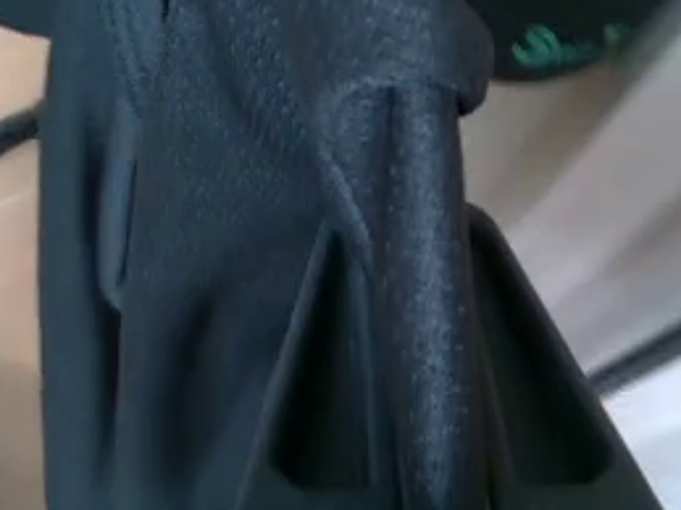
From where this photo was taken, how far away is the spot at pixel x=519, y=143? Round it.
The depth is 95 cm.

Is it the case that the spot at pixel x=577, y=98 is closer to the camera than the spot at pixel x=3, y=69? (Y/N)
Y.

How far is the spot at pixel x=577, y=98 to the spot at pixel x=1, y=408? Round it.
About 81 cm.

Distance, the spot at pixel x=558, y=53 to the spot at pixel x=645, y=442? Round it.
Estimated: 61 cm.

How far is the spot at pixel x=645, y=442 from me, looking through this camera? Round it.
Roughly 110 cm.

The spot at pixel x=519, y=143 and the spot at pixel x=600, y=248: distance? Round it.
About 15 cm.

